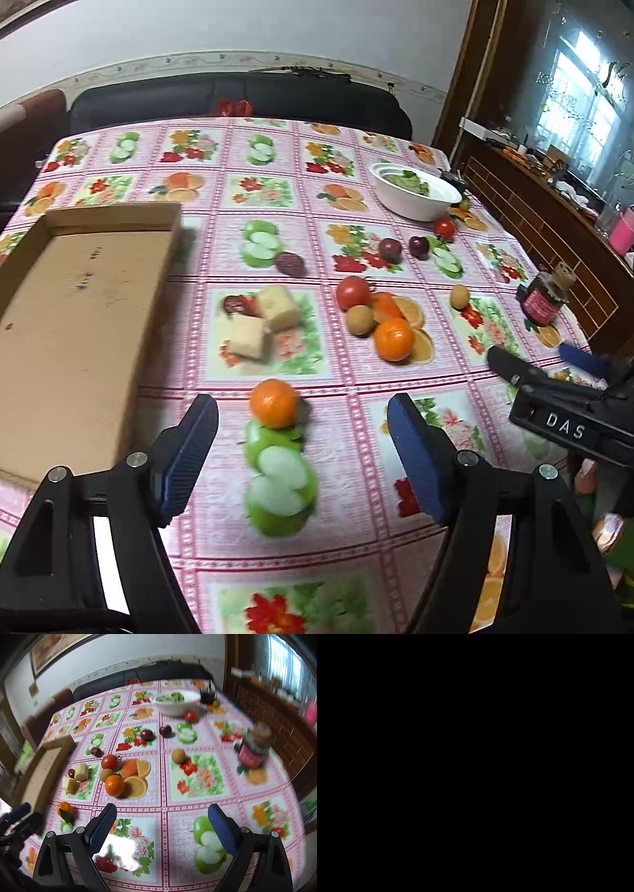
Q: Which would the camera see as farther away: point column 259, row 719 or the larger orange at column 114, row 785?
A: Point column 259, row 719 is farther.
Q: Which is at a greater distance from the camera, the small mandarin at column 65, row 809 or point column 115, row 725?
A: It would be point column 115, row 725.
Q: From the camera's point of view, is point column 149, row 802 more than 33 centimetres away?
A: No
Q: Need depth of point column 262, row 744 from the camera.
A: That's 16.3 centimetres.
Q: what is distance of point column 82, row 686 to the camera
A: The camera is 111.7 centimetres from point column 82, row 686.
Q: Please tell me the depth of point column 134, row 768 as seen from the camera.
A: Somewhere near 23.3 centimetres.
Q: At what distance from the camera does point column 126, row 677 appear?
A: It's about 107.5 centimetres away.
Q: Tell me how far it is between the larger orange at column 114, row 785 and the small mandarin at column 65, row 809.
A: About 11.0 centimetres apart.
